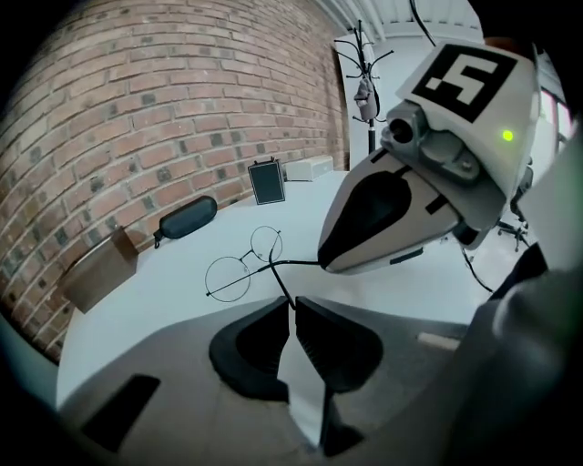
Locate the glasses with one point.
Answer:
[247, 261]

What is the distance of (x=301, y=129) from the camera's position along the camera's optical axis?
2.207 ft

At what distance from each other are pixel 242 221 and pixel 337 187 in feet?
1.08

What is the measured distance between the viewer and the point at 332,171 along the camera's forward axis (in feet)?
2.32

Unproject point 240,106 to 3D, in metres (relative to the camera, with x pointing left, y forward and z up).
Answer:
(0.192, 0.390, 0.462)

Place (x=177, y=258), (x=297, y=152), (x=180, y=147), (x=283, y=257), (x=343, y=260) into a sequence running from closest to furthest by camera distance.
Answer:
(x=343, y=260) < (x=283, y=257) < (x=177, y=258) < (x=180, y=147) < (x=297, y=152)

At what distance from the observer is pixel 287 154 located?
2.110 feet

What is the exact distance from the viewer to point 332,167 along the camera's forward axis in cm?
70.3

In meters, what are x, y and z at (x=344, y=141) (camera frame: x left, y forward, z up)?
(-0.508, 1.142, 0.851)

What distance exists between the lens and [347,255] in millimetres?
101

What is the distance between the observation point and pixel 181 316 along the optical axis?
130 millimetres

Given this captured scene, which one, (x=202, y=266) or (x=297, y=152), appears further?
(x=297, y=152)

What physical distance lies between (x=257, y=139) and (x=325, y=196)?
0.37 meters

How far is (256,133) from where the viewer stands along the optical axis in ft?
1.58

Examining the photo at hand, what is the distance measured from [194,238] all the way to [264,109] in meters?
0.58

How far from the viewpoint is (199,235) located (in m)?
0.30

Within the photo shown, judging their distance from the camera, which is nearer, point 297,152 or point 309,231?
point 309,231

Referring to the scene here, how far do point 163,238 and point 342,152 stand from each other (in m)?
1.40
